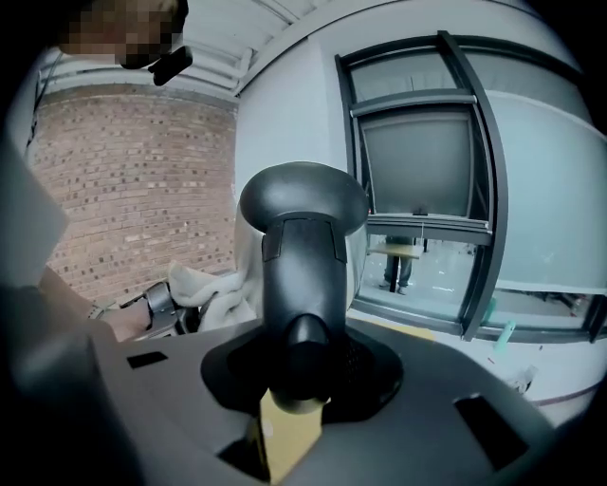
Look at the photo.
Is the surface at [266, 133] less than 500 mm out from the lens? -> No
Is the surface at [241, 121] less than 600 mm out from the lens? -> No
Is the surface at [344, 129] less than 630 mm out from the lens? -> No
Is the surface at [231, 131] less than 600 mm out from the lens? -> No
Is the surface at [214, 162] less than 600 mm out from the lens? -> No
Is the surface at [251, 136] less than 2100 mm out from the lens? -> Yes
